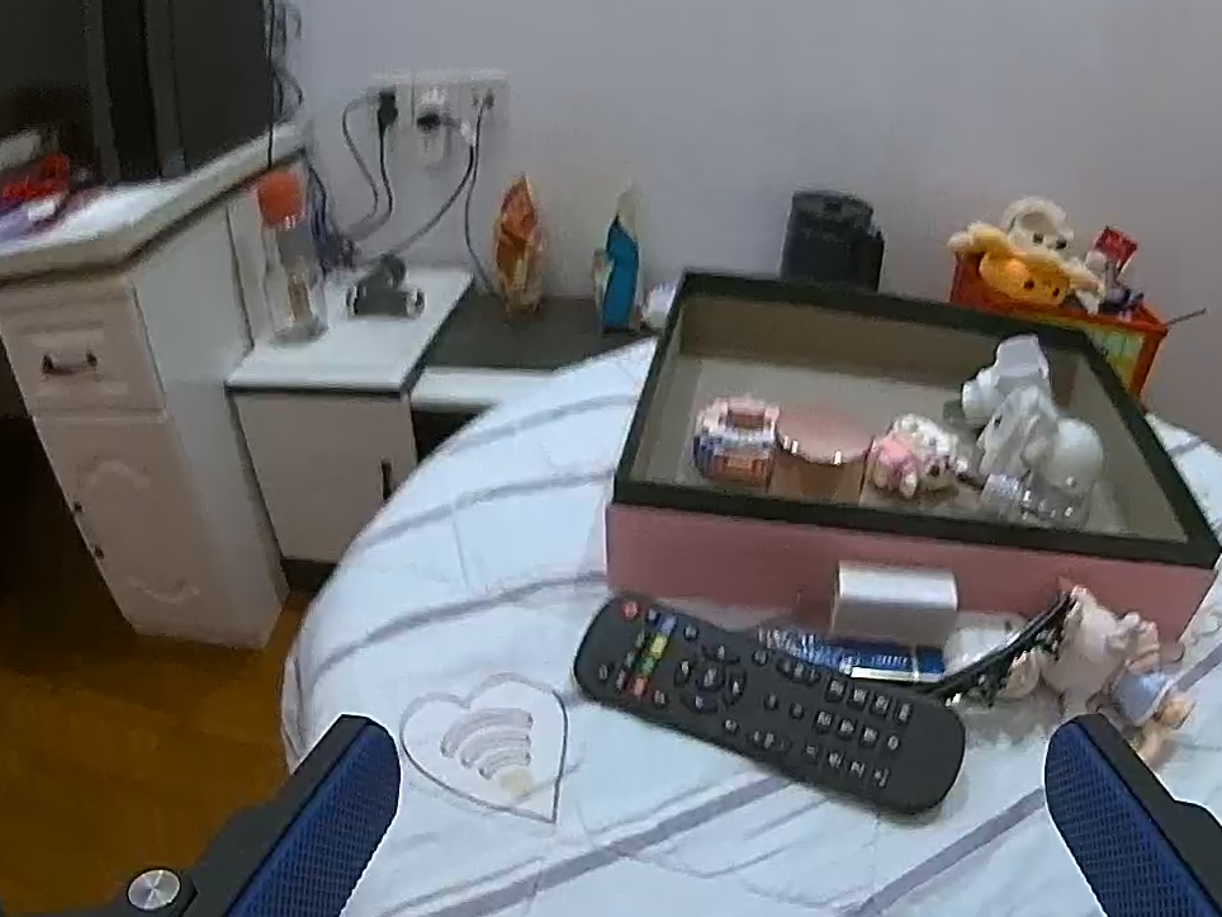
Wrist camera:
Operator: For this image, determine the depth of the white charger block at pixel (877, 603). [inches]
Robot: About 12.1 in
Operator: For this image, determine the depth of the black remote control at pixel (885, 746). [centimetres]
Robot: About 26.9 cm
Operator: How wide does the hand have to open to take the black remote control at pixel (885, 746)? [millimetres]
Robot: About 42 mm
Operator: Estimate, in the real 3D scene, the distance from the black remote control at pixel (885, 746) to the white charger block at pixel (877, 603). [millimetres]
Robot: About 61 mm
